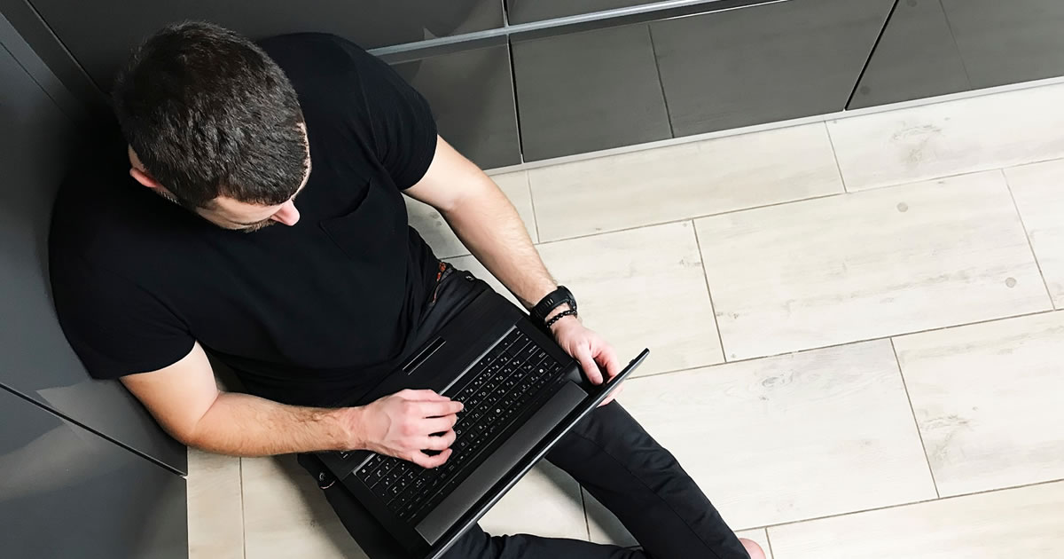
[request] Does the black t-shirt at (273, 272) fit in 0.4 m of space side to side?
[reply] no
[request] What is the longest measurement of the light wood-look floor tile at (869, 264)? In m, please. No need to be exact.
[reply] approx. 0.5 m
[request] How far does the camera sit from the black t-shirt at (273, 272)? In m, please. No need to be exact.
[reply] approx. 1.7 m
